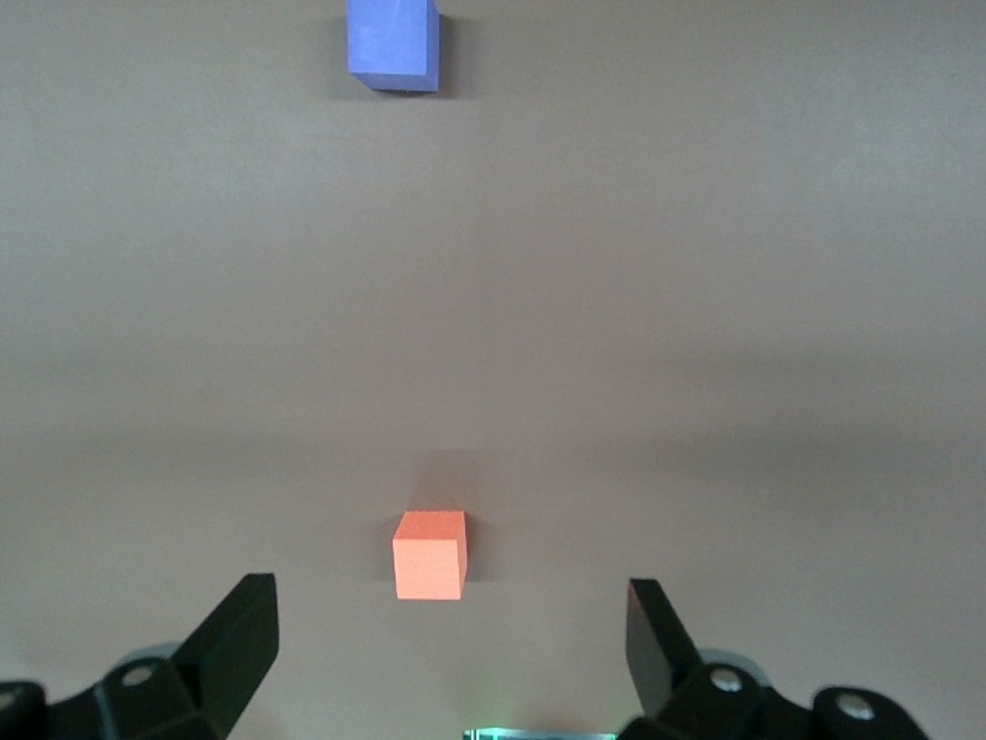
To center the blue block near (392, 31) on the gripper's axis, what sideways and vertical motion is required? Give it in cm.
6.4 cm left, 27.9 cm up

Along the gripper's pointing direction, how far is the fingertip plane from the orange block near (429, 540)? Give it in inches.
14.8 in

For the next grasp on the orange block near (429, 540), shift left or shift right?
left

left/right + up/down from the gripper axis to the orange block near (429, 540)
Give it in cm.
4.9 cm left, 14.1 cm down

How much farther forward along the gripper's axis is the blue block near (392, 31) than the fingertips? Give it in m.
0.310 m

